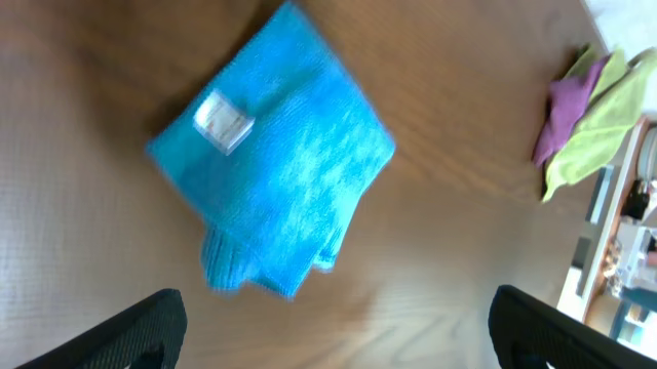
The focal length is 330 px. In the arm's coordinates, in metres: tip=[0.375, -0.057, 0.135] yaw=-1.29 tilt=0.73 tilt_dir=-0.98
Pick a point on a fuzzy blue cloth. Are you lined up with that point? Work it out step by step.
Fuzzy blue cloth: at (274, 194)
Going straight down, the gripper lands at: (197, 208)
Error right in the picture ≈ 0.041 m
Error up in the picture ≈ 0.004 m
Picture right, in the arm's axes = (cos(yaw), sin(yaw)) = (cos(-1.29), sin(-1.29)) = (0.277, -0.961)
Picture up, in the arm's axes = (-sin(yaw), cos(yaw)) = (0.961, 0.277)
Move = error right × picture right + error up × picture up = 0.041 × (0.277, -0.961) + 0.004 × (0.961, 0.277) = (0.015, -0.038) m
Goal = tip + move = (0.375, -0.057) + (0.015, -0.038) = (0.390, -0.095) m
Length of the move = √(0.015² + (-0.038)²) = 0.041 m
Lined up (within 0.02 m)? 0.041 ≥ 0.02, so no
